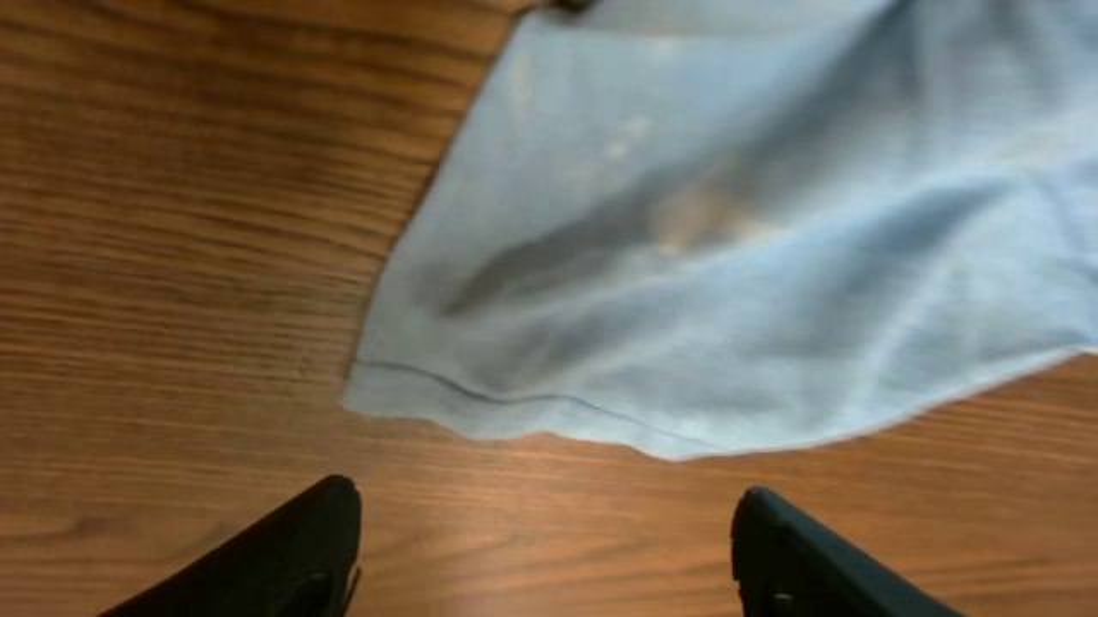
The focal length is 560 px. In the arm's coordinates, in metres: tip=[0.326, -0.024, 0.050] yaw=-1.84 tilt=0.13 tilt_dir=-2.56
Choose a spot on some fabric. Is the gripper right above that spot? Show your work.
Fabric: at (745, 247)
Spot straight below the gripper: (525, 322)
Error right in the picture ~ 0.055 m
Error up in the picture ~ 0.020 m
Picture right, in the arm's axes = (cos(yaw), sin(yaw)) = (cos(-1.84), sin(-1.84)) = (-0.266, -0.964)
Picture up, in the arm's axes = (-sin(yaw), cos(yaw)) = (0.964, -0.266)
Move = error right * picture right + error up * picture up = 0.055 * (-0.266, -0.964) + 0.020 * (0.964, -0.266) = (0.005, -0.058) m
Target = tip + move = (0.326, -0.024) + (0.005, -0.058) = (0.331, -0.082) m
Length of the move = sqrt(0.005**2 + (-0.058)**2) = 0.058 m
Lined up (within 0.02 m)? 0.058 >= 0.02, so no
